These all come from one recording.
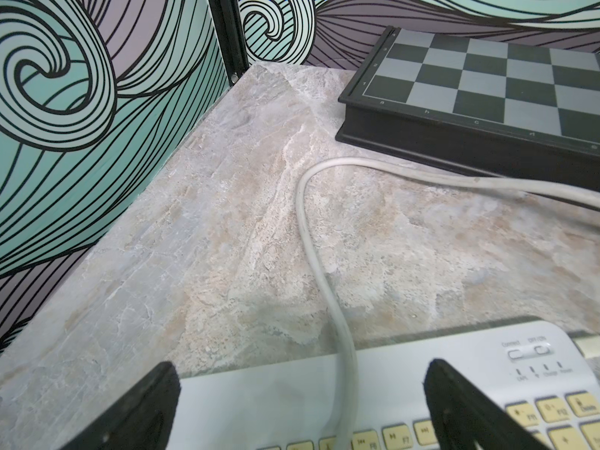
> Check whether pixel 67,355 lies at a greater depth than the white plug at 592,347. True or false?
True
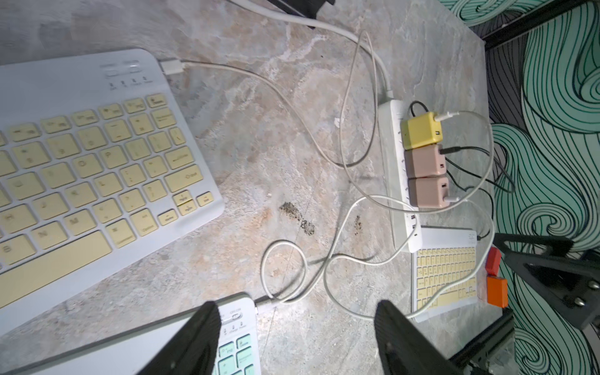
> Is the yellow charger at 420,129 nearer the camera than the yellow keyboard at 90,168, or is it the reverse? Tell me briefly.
The yellow keyboard sits closer.
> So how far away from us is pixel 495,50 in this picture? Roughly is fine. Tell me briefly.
Roughly 62 cm.
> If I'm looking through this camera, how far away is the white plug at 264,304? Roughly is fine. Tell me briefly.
Around 23 cm.
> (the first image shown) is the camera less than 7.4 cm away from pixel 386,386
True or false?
False
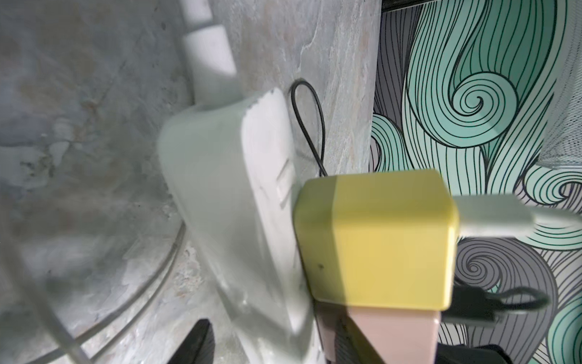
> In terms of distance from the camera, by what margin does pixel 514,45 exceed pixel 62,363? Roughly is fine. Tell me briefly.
Just about 41 cm.
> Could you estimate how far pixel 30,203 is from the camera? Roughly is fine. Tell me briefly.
Maybe 8 cm.
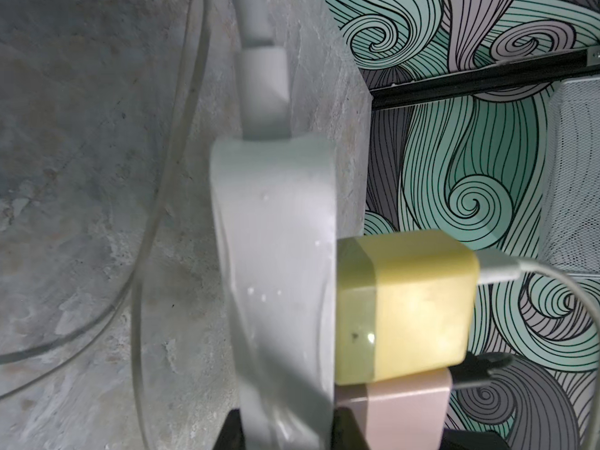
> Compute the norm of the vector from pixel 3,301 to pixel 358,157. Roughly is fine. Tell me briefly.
approx 52 cm
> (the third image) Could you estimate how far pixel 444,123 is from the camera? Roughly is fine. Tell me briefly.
Roughly 56 cm.
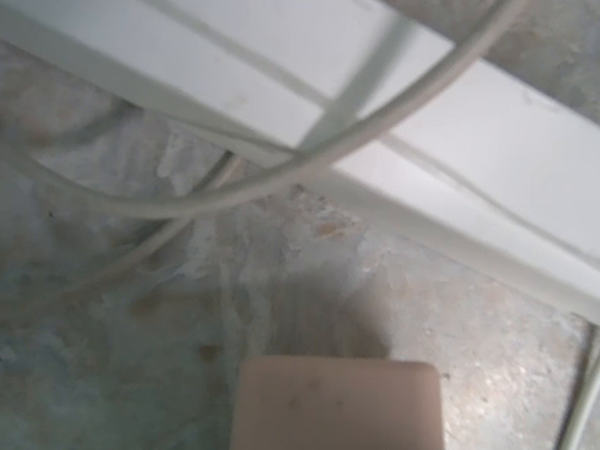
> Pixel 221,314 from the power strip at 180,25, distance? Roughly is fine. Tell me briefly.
Close to 7 cm.
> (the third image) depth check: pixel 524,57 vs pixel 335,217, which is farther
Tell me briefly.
Pixel 524,57 is deeper.
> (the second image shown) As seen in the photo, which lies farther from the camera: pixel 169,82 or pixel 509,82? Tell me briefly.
Probably pixel 509,82.
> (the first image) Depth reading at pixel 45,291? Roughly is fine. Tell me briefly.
It's about 22 cm away.
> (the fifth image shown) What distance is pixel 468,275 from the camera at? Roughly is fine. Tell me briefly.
It's 11 cm away.
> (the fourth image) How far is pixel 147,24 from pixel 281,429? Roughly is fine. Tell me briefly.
roughly 22 cm
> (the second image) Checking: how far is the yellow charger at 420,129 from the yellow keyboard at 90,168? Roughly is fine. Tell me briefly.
That's roughly 38 cm.
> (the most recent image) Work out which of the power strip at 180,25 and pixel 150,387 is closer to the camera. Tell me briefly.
The power strip at 180,25 is the nearer one.
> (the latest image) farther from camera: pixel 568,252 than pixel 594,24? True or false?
False
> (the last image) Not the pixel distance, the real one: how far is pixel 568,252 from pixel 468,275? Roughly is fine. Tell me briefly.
I get 4 cm.
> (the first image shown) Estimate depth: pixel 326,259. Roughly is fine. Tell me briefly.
Estimated at 21 cm.
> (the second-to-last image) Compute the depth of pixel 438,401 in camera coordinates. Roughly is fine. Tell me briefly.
About 13 cm.
